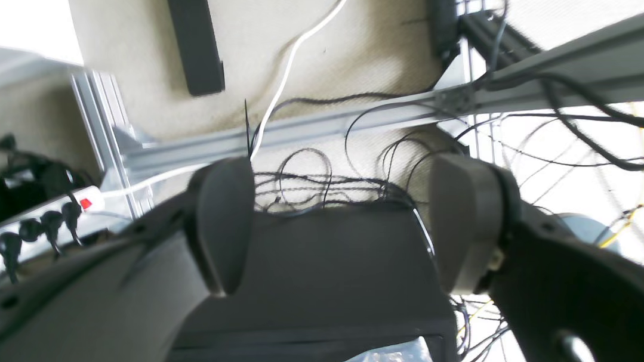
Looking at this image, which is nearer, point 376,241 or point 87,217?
point 376,241

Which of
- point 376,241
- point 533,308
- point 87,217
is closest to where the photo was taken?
point 533,308

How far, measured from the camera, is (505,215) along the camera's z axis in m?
0.075

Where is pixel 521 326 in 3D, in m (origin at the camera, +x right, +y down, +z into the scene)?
(0.049, 0.036, 0.073)

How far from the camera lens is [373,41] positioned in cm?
71.3

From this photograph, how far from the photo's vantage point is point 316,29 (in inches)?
28.83

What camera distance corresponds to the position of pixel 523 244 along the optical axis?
0.072 meters

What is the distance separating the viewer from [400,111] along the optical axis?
0.684 meters

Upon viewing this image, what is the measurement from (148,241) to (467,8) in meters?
0.694

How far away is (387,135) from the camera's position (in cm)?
72.9

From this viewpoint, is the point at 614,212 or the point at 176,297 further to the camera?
the point at 614,212

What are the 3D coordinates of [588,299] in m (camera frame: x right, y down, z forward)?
(0.051, 0.022, 0.056)

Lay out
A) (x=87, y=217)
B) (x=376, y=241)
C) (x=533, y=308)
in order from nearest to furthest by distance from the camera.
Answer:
(x=533, y=308), (x=376, y=241), (x=87, y=217)

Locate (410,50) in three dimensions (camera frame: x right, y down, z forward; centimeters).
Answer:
(19.2, -28.0, 70.1)

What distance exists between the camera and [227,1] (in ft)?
2.482

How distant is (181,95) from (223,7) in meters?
0.224

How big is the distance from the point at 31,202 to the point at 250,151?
0.595 meters

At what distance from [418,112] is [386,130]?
0.075 metres

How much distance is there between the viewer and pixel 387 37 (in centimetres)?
70.5

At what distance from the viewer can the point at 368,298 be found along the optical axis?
33.1 centimetres

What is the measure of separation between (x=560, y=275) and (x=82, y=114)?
97.1cm

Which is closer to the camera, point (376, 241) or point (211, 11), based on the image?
point (376, 241)

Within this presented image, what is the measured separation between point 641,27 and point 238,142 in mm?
685
